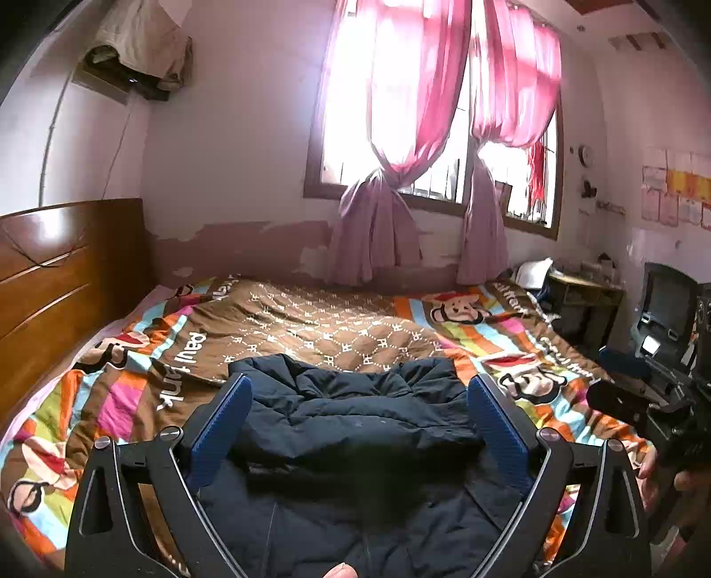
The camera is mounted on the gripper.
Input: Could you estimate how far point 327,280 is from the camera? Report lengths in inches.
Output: About 52.0 in
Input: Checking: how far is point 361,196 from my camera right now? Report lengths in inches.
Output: About 47.6 in
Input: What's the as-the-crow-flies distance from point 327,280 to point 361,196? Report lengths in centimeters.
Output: About 43.2 cm
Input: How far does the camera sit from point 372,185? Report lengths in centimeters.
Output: About 120.8 cm
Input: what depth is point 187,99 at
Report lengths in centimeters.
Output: About 89.5 cm
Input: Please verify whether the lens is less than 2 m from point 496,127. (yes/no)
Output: Yes
